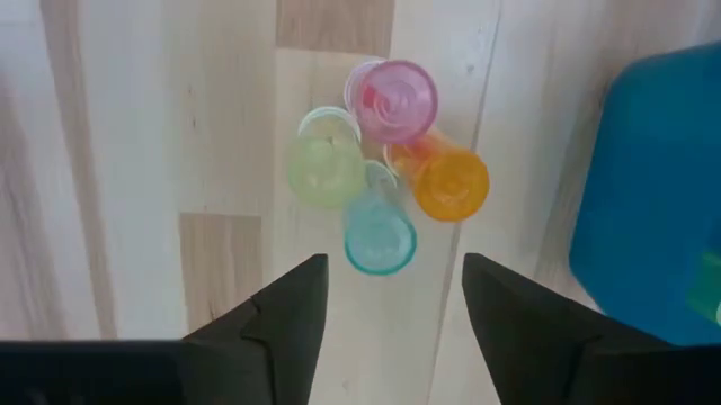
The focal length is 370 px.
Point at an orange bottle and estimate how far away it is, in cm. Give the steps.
Location: (444, 170)
Edge pixels: (414, 191), (467, 150)
Size in pixels = √((467 − 414)² + (191 − 150)²) = 67 px
Real size ≈ 1.9 cm
Distance = focal length × real size / size in pixels = 370 × 1.9 / 67 = 10.5 cm
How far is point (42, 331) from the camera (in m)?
0.178
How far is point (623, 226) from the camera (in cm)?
14.6
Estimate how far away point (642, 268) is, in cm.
13.5
